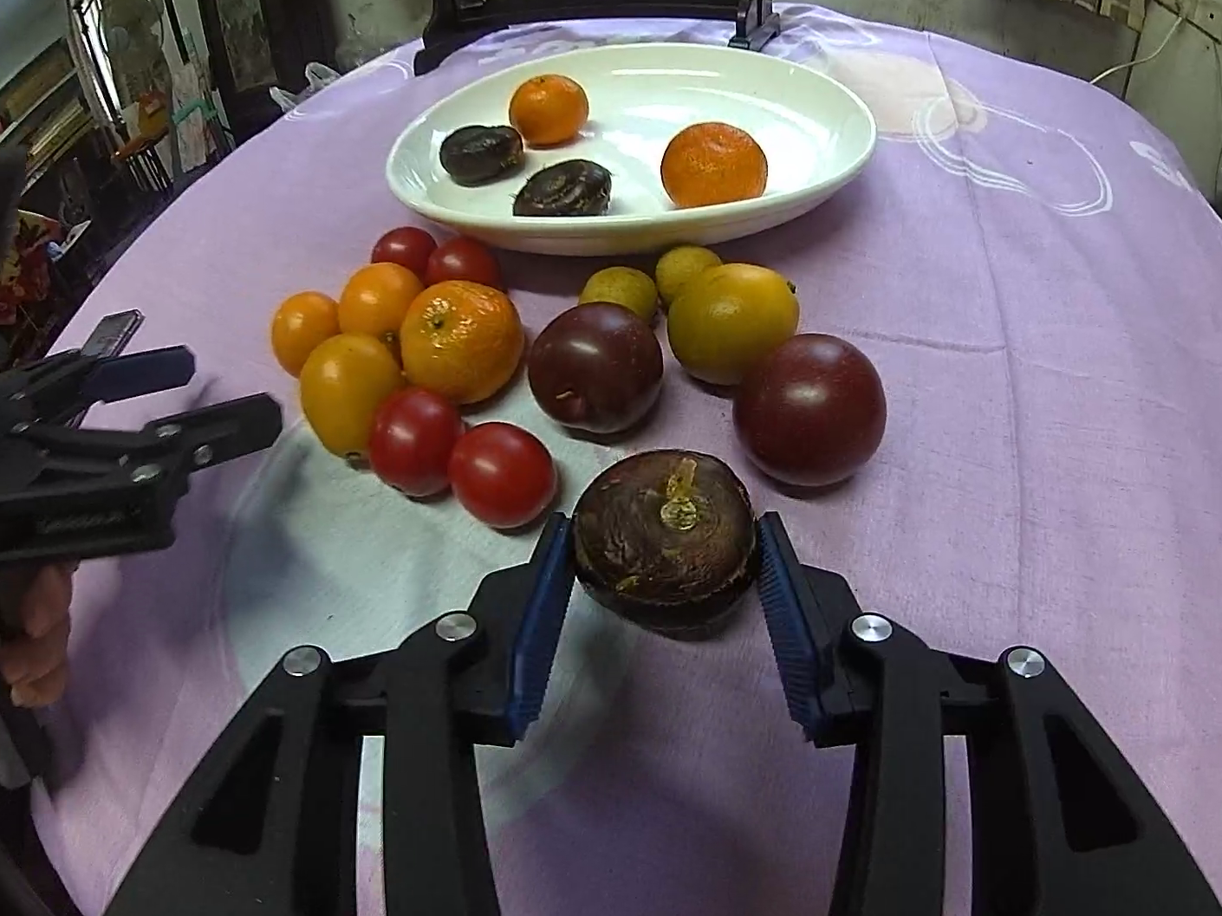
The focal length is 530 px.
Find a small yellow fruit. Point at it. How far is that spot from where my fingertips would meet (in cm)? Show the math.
Where the fingertips would meet: pixel (670, 538), depth ≈ 12.9 cm
Small yellow fruit: pixel (627, 288), depth ≈ 17.4 cm
Ahead = object depth - fingertip depth = 17.4 - 12.9 = 4.5 cm
Right of the fingertips ≈ -1.4 cm
Down from the fingertips ≈ -7.1 cm
Total distance = √(ahead² + right² + down²) = √(4.5² + (-1.4)² + (-7.1)²) = 8.5 cm
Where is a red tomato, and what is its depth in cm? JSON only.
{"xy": [501, 468], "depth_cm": 13.2}
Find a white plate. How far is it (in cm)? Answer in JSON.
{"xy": [815, 132], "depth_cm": 26.6}
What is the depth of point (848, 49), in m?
0.371
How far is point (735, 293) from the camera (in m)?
0.155
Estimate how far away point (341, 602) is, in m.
0.128
